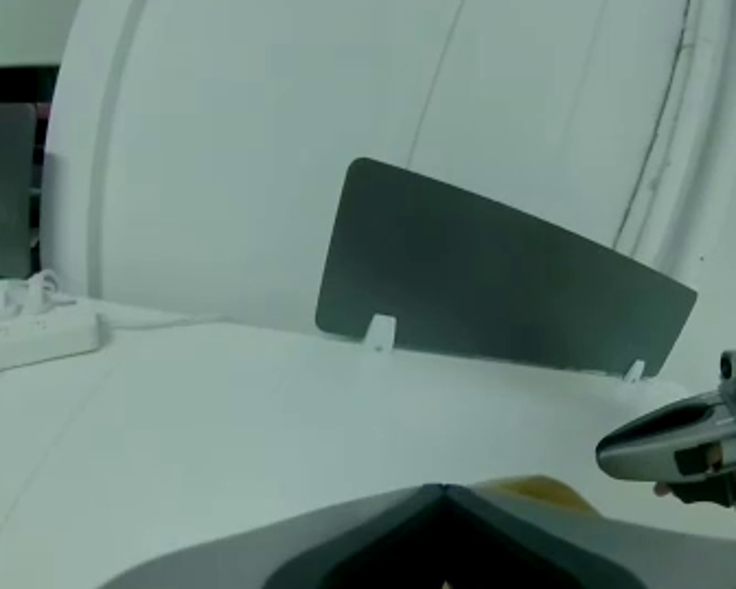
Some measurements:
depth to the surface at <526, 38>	46.0 centimeters
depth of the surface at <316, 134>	48.4 centimeters
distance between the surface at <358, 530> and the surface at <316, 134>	51.5 centimeters
